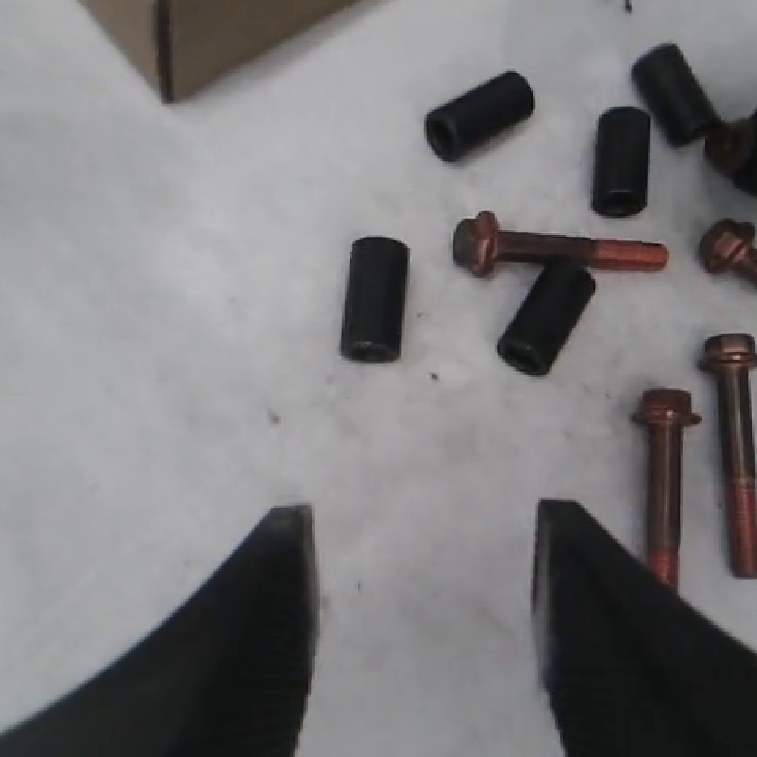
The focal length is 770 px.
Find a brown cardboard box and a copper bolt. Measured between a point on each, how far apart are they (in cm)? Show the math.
Brown cardboard box: pixel (182, 43), depth: about 21.4 cm
Copper bolt: pixel (732, 355), depth: about 24.1 cm
Difference across the image: about 18.4 cm
Depth difference = 24.1 - 21.4 = 2.7 cm
Distance = sqrt(difference across the image^2 + depth difference^2) = sqrt(18.4^2 + 2.7^2) = 18.6 cm
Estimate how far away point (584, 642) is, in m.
0.092
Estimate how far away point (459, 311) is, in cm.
24.0
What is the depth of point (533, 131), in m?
0.265
